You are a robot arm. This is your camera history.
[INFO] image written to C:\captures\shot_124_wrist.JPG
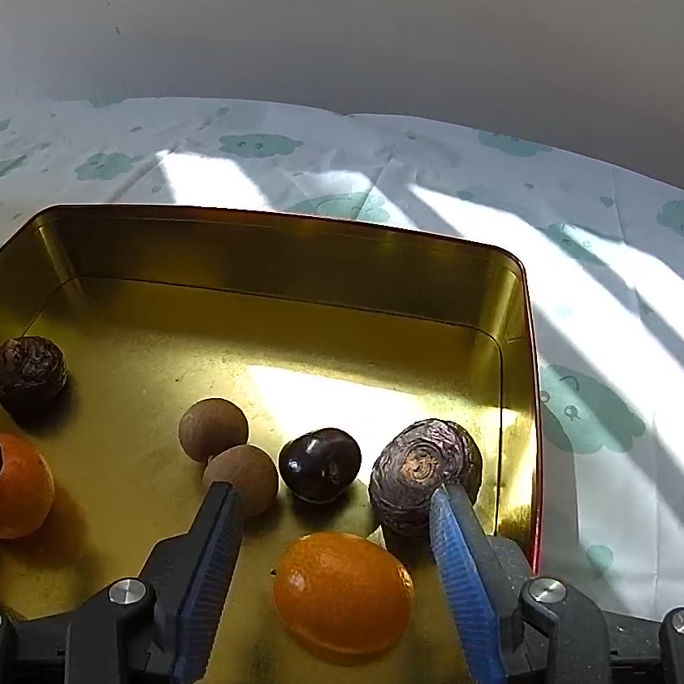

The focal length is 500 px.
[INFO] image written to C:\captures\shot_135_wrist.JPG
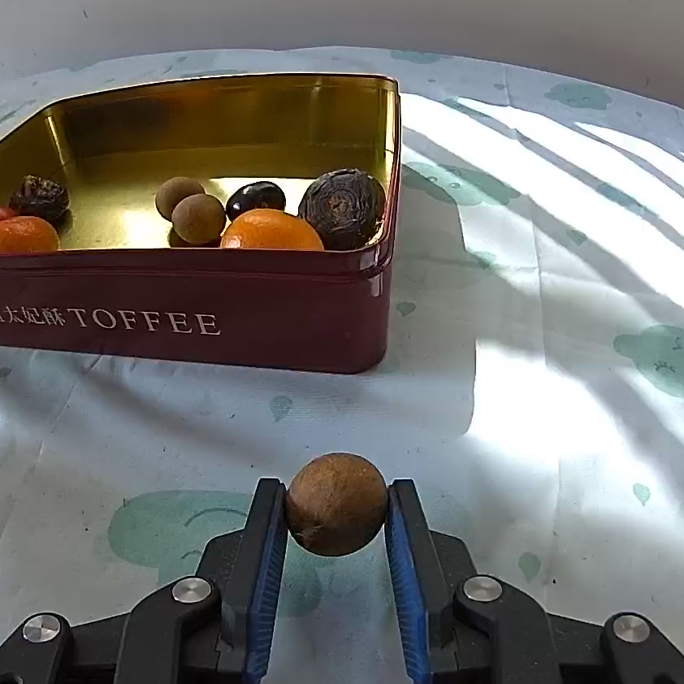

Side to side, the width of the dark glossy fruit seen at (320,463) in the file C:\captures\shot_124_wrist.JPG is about 2.7 cm.
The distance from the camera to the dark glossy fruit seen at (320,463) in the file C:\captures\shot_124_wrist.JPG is 16.0 cm.
